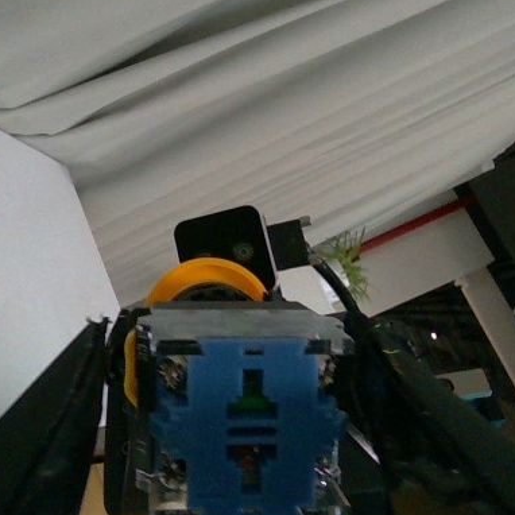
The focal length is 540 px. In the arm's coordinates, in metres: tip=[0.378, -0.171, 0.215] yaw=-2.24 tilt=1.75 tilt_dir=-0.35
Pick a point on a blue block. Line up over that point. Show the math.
Blue block: at (246, 419)
Going straight down, the gripper lands at: (226, 323)
Gap right in the image ≈ 0.010 m
Gap up in the image ≈ -0.015 m
Image right, in the arm's axes = (cos(yaw), sin(yaw)) = (cos(-2.24), sin(-2.24)) = (-0.620, -0.784)
Image up, in the arm's axes = (-sin(yaw), cos(yaw)) = (0.784, -0.620)
Move = gap right · image right + gap up · image up = 0.010 · (-0.620, -0.784) + (-0.015) · (0.784, -0.620) = (-0.018, 0.001) m
Target = tip + move = (0.378, -0.171) + (-0.018, 0.001) = (0.360, -0.170) m
Distance to move = √((-0.018)² + 0.001²) = 0.018 m
Lined up before the move (within 0.02 m)? 0.018 < 0.02, so yes
